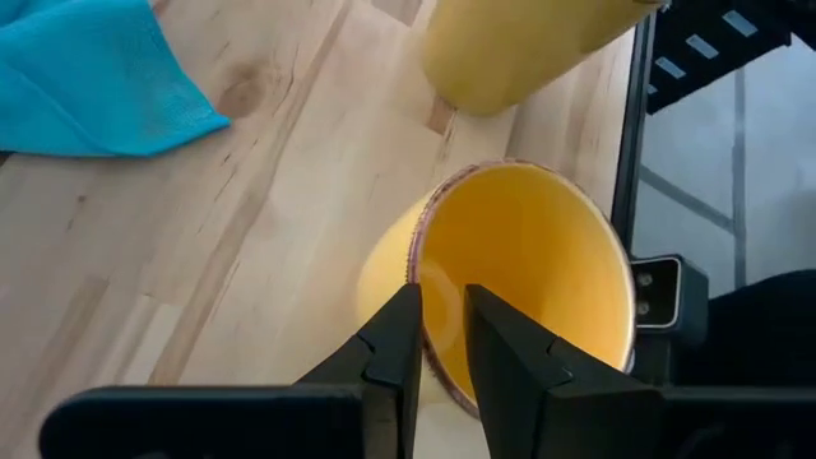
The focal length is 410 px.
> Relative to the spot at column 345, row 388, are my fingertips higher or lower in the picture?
Higher
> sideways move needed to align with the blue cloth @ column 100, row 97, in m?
Left by 0.144 m
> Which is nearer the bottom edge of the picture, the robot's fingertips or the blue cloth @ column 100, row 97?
The robot's fingertips
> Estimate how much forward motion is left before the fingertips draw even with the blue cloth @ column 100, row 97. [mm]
87 mm
